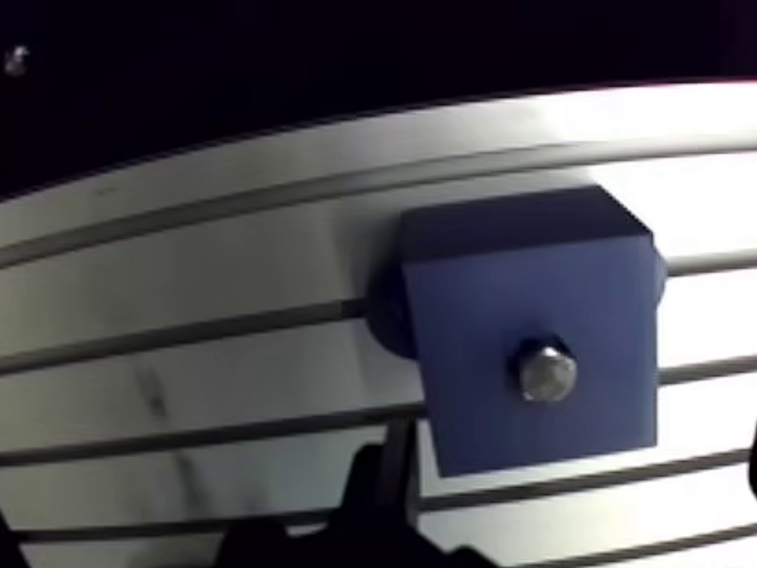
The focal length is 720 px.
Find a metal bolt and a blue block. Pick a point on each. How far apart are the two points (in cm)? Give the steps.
Metal bolt: at (544, 359), depth ≈ 20.9 cm
Blue block: at (531, 268), depth ≈ 20.4 cm
Offset across the image ≈ 2.7 cm
Depth offset = 20.9 − 20.4 = 0.5 cm
Straight-line distance = √(offset across the image² + depth offset²) = √(2.7² + 0.5²) = 2.7 cm
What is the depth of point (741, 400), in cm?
30.9
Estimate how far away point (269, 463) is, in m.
0.312
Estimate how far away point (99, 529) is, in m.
0.333
